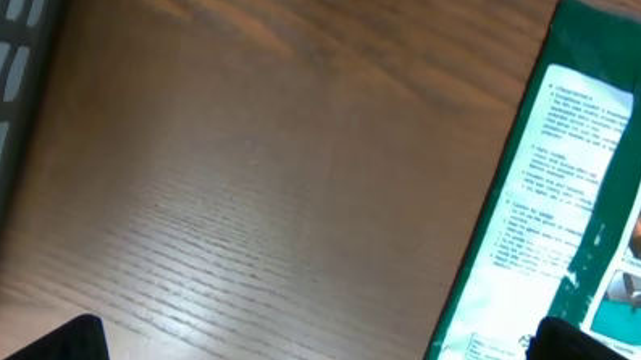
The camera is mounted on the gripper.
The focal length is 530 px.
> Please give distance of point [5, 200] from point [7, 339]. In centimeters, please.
My estimate is 8.1 cm.
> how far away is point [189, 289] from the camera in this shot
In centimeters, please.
It's roughly 30.4 cm from the lens.
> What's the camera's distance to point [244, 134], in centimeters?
It's 29.4 cm away.
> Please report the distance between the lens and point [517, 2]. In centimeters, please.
I'd estimate 29.2 cm.
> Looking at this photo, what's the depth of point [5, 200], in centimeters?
Looks like 29.2 cm.
